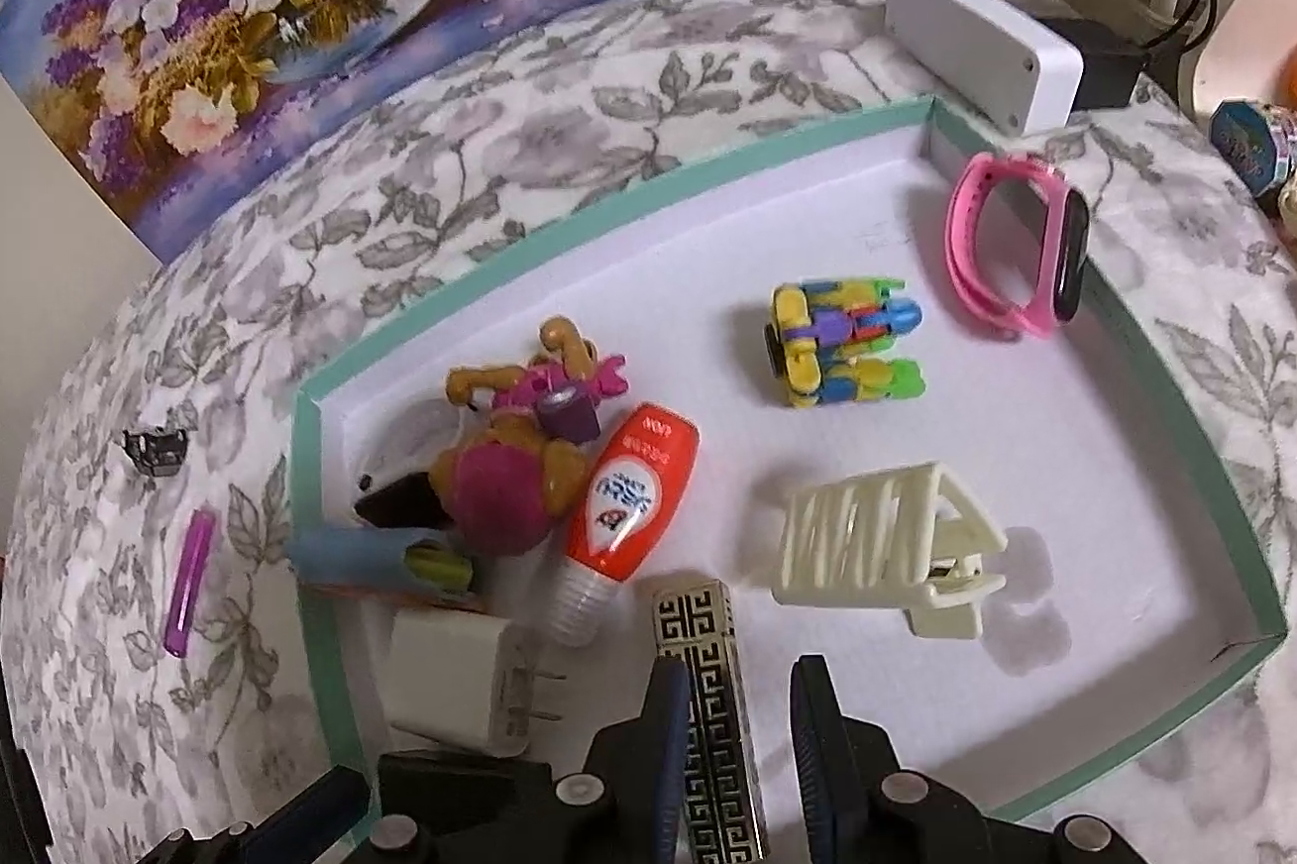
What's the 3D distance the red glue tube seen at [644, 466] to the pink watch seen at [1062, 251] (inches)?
5.6 inches

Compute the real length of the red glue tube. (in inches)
3.0 inches

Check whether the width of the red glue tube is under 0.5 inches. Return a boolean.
false

